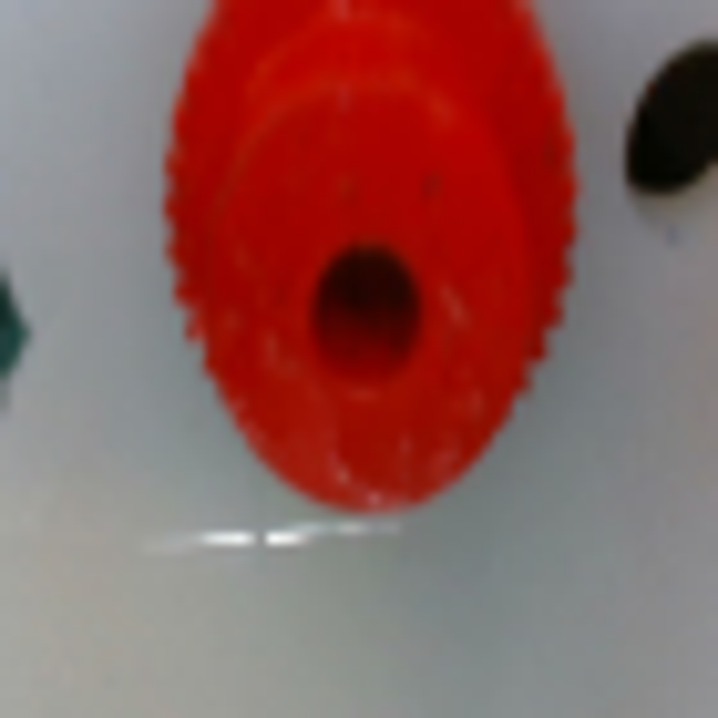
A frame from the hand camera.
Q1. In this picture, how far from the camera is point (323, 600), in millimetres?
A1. about 290 millimetres

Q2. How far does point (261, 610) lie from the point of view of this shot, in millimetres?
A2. about 294 millimetres

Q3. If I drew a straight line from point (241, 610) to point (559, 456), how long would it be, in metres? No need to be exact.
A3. about 0.14 metres

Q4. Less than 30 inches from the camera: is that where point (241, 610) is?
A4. yes

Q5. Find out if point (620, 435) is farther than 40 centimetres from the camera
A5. no

